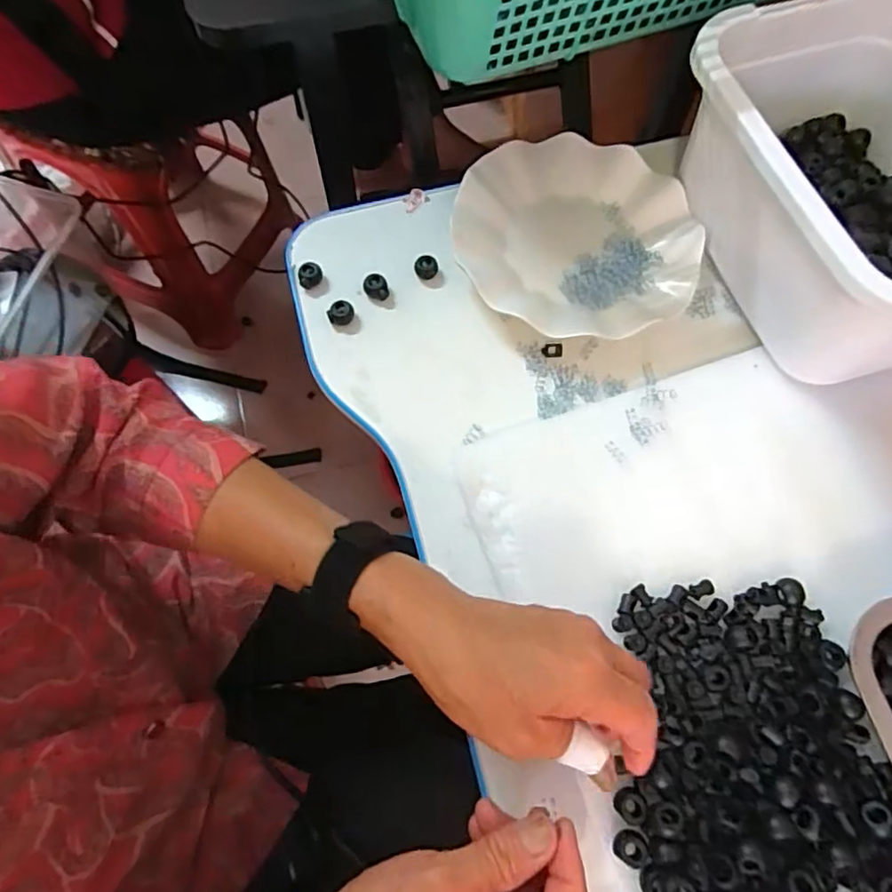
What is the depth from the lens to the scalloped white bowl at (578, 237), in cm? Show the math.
Edge pixels: (451, 237), (706, 237)
Physical size across the view ~ 19.5 cm
Apparent size = 706 - 451 = 255 px
Focal length ~ 610 px
Distance from the camera = focal length * physical size / apparent size = 610 * 19.5 / 255 = 46.6 cm
